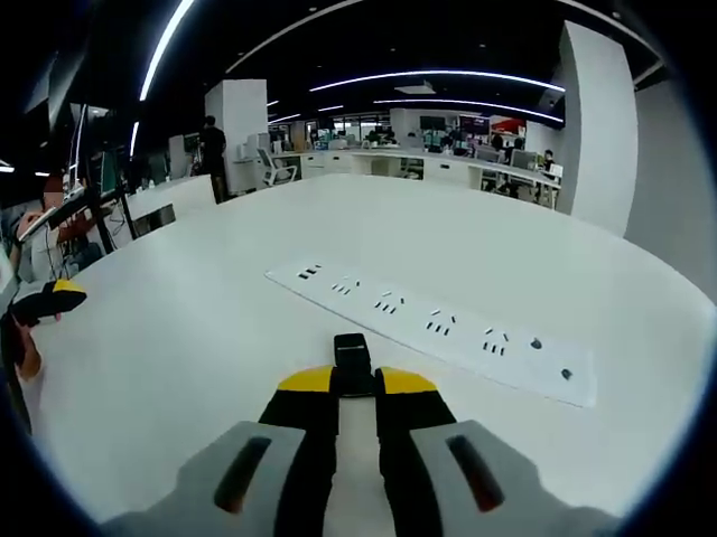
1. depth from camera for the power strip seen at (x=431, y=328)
158 mm.
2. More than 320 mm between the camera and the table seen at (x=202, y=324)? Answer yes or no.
No.
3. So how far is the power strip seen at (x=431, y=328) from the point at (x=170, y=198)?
1995 mm.
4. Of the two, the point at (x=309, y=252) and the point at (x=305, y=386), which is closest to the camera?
The point at (x=305, y=386).
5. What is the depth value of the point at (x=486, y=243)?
278 mm.
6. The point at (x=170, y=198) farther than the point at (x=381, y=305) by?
1168 mm.
